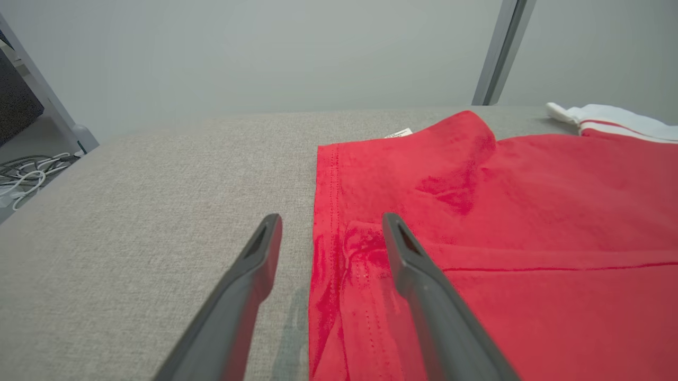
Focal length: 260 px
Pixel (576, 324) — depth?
It's 4.4 in away.
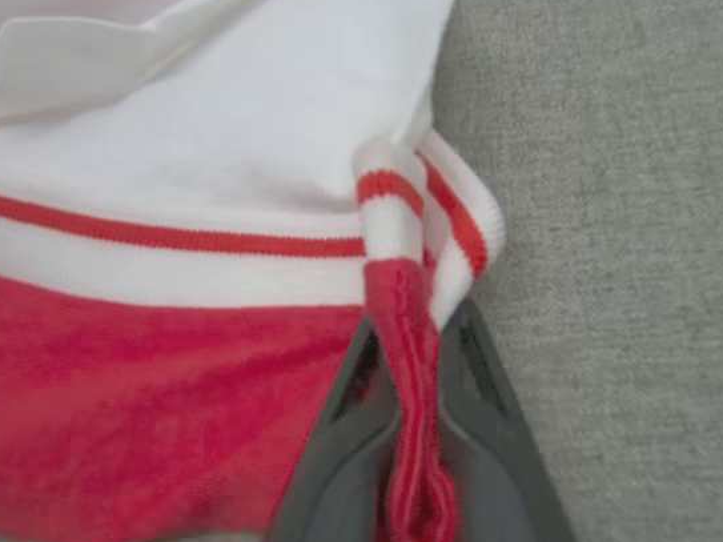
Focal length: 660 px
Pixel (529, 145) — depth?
It's 4.9 in away.
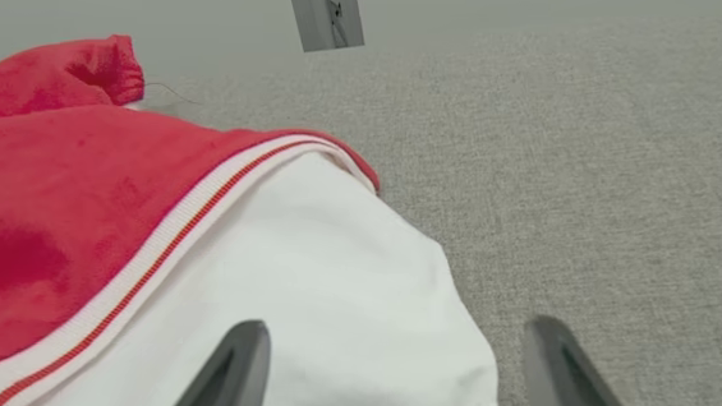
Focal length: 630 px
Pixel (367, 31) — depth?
It's 27.1 in away.
